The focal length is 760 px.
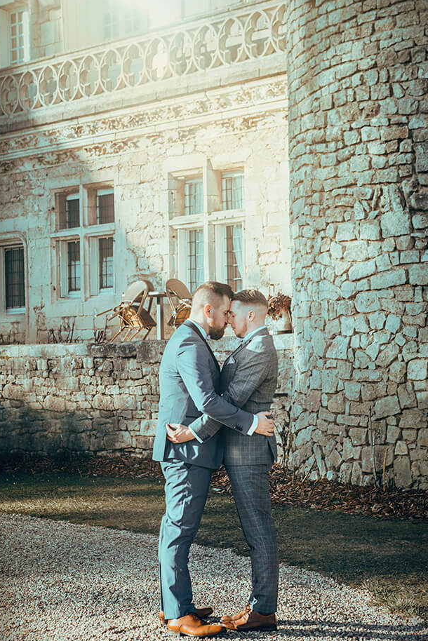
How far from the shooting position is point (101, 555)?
5409 millimetres

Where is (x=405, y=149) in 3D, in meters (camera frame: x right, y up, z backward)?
(1.87, 1.66, -7.46)

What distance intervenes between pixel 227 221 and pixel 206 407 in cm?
826

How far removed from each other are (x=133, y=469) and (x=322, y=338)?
316cm

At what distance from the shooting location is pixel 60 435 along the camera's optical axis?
10.7 meters

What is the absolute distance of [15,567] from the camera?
5.13m

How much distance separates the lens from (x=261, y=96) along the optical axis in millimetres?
11175

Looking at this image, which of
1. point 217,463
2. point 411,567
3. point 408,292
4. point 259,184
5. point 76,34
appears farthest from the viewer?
point 76,34

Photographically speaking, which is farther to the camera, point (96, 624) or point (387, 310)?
point (387, 310)

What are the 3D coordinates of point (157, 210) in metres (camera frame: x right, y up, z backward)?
(-0.91, 1.76, -12.31)

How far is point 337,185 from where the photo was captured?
7.93 m

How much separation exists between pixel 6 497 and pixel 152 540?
9.30 feet

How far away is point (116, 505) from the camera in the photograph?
7.48m

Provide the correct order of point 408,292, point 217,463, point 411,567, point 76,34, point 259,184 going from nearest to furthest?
point 217,463 < point 411,567 < point 408,292 < point 259,184 < point 76,34

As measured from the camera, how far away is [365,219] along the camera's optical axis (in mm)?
7675

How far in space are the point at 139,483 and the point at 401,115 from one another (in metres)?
4.92

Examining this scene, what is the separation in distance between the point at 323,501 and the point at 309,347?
175cm

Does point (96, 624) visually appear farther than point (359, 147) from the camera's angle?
No

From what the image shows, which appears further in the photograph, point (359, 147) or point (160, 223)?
point (160, 223)

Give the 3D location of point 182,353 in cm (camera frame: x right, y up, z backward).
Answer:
(-16, -17, -390)

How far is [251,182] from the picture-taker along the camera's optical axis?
11.4 metres

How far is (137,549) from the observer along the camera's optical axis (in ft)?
18.3

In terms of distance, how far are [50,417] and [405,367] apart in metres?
5.46
